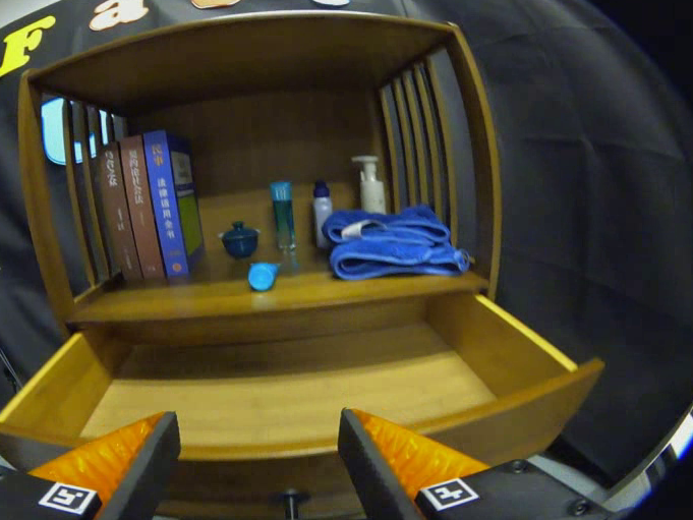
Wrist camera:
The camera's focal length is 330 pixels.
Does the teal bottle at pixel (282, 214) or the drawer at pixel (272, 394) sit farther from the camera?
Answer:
the teal bottle
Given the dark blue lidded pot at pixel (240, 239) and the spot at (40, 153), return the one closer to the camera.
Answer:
the spot at (40, 153)
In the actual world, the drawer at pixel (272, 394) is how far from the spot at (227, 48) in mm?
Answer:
514mm
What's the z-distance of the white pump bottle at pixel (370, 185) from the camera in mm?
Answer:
607mm
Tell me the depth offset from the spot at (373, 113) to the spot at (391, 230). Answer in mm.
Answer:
-175mm
